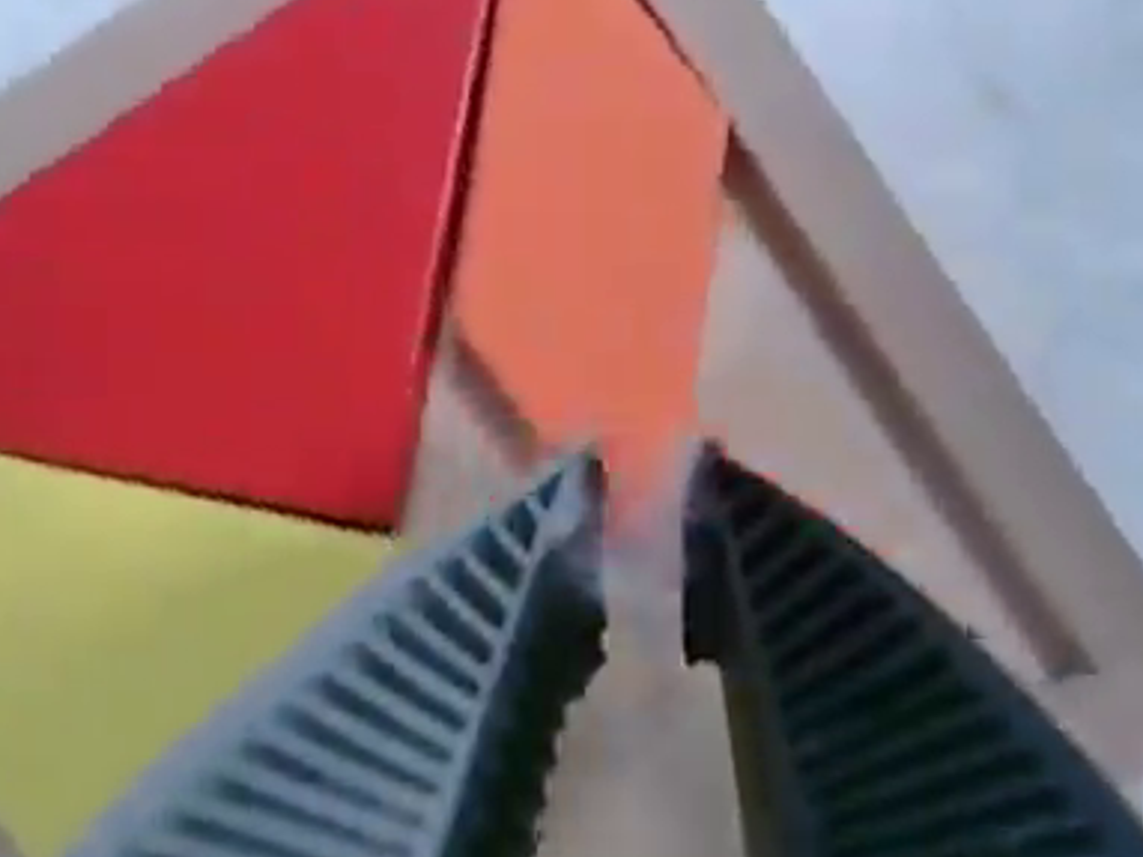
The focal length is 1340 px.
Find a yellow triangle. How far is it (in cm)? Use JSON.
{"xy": [67, 613], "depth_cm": 13.4}
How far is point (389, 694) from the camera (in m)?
0.095
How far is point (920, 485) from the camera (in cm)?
13.8
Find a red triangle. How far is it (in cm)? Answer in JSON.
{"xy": [192, 309], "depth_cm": 13.5}
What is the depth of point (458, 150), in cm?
13.6
